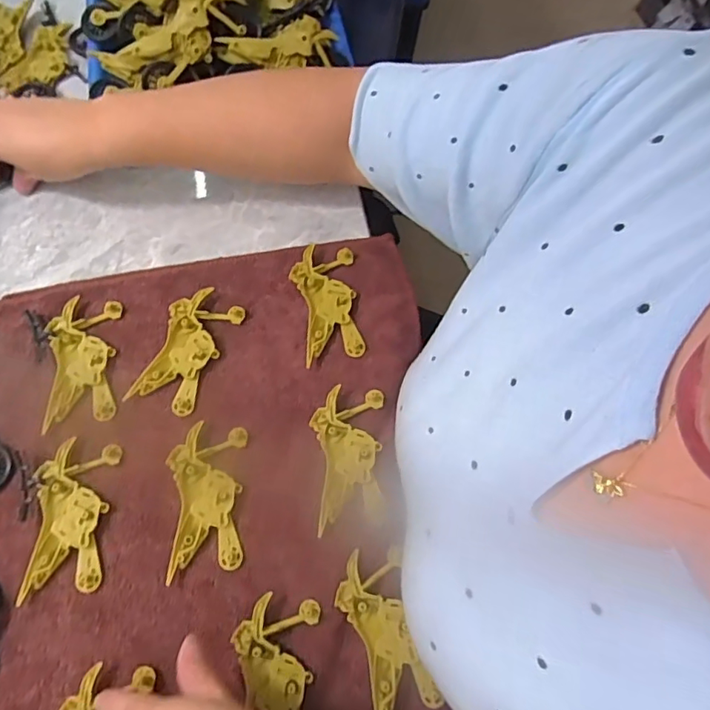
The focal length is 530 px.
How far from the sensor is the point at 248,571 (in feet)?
1.200

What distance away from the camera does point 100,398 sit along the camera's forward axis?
401mm

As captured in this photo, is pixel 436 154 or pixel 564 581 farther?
pixel 436 154

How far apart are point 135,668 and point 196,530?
89 millimetres

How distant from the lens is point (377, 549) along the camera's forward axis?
367 millimetres

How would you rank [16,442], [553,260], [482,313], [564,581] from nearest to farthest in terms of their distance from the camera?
1. [564,581]
2. [553,260]
3. [482,313]
4. [16,442]

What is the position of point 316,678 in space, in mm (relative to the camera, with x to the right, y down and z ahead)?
(-25, 207, 338)

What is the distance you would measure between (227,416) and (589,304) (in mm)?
268

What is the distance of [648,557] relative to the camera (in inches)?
7.95

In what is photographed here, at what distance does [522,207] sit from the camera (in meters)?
0.291

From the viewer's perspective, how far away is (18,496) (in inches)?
14.64

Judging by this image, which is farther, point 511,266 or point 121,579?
point 121,579

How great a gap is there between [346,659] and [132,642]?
0.140 meters

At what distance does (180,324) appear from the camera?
1.391 ft

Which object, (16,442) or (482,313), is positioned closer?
(482,313)

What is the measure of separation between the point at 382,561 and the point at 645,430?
21.4cm

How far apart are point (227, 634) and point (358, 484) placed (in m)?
0.130

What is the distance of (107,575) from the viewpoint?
0.361 m

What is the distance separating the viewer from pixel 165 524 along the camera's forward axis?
14.80 inches

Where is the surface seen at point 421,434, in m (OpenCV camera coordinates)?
(0.042, 0.051, 0.336)

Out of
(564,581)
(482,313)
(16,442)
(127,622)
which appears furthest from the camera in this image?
(16,442)

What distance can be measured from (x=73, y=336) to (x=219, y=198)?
0.177 m

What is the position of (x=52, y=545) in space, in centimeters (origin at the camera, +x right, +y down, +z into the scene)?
(-20.6, 13.0, 36.0)
